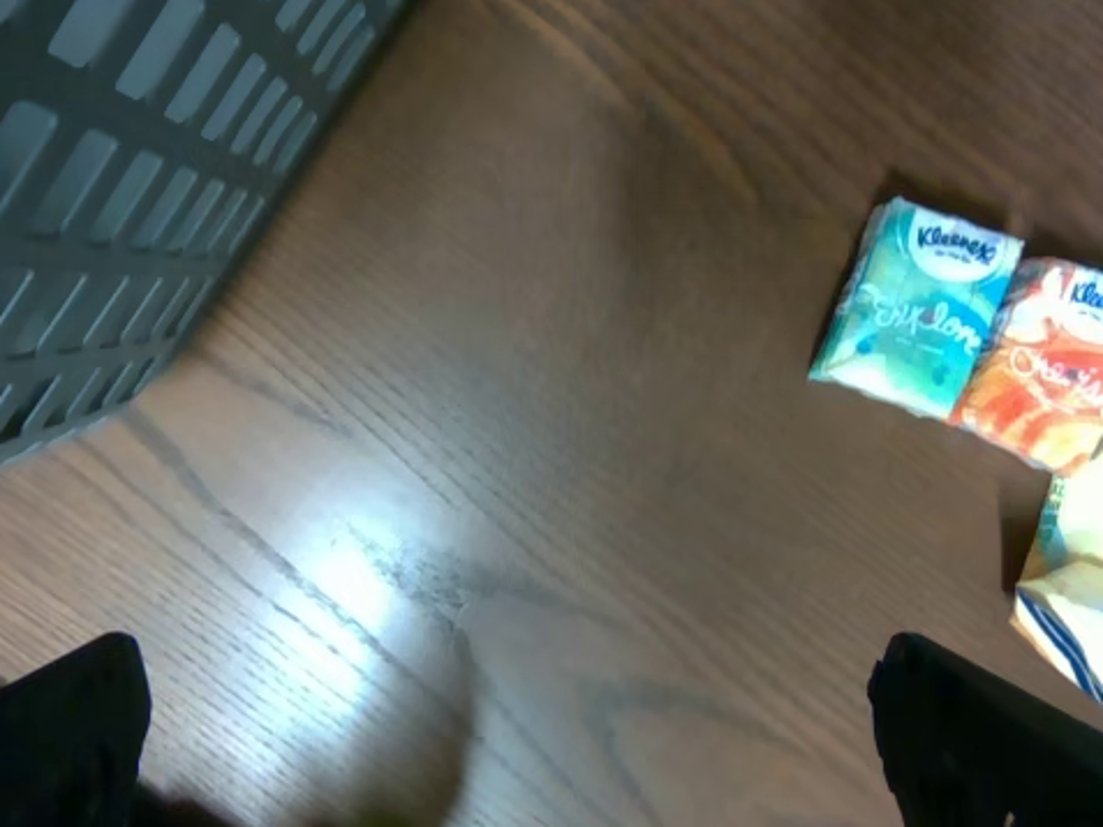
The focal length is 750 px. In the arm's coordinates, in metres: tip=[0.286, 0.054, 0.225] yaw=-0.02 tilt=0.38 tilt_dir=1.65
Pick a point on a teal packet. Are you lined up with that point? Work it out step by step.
Teal packet: at (937, 264)
Going straight down, the gripper lands at: (519, 452)
Error right in the picture ~ 0.157 m
Error up in the picture ~ 0.078 m
Picture right, in the arm's axes = (cos(yaw), sin(yaw)) = (cos(-0.02), sin(-0.02)) = (1.000, -0.020)
Picture up, in the arm's axes = (-sin(yaw), cos(yaw)) = (0.020, 1.000)
Move = error right * picture right + error up * picture up = 0.157 * (1.000, -0.020) + 0.078 * (0.020, 1.000) = (0.159, 0.075) m
Goal = tip + move = (0.286, 0.054) + (0.159, 0.075) = (0.445, 0.129) m
Distance to move = sqrt(0.159**2 + 0.075**2) = 0.176 m
Lined up (within 0.02 m)? 0.176 >= 0.02, so no
